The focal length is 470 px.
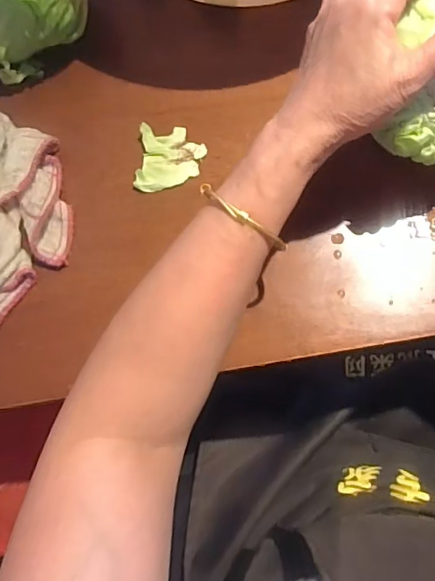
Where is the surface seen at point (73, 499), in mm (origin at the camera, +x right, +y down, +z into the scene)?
(-67, 96, 270)

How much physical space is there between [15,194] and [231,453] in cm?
30.5

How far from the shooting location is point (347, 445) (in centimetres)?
48.9

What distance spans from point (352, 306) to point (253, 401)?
24.3 centimetres

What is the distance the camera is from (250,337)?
13.84 inches

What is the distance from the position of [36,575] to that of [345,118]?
0.261 metres

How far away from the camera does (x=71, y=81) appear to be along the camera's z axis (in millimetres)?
399

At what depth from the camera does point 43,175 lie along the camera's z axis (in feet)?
1.246

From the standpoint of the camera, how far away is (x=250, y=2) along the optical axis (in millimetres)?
374

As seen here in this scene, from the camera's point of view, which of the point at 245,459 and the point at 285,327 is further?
the point at 245,459

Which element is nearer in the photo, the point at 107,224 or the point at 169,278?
the point at 169,278

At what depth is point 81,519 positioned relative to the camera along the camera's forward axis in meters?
0.262

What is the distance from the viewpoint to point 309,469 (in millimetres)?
464

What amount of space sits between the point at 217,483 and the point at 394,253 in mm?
276

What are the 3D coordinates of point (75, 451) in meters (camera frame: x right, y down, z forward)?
(-0.071, 0.078, 0.285)

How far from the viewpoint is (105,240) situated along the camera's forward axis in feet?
1.245

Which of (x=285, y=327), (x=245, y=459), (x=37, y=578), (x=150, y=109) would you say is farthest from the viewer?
(x=245, y=459)

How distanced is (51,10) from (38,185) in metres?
0.135

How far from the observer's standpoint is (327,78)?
24.4 centimetres

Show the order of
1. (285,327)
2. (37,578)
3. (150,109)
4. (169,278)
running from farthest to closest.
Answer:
(150,109)
(285,327)
(169,278)
(37,578)

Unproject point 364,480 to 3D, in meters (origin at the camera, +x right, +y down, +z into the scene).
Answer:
(0.130, 0.156, 0.433)

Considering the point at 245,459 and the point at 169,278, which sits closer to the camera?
the point at 169,278

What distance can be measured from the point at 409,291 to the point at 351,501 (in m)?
0.195
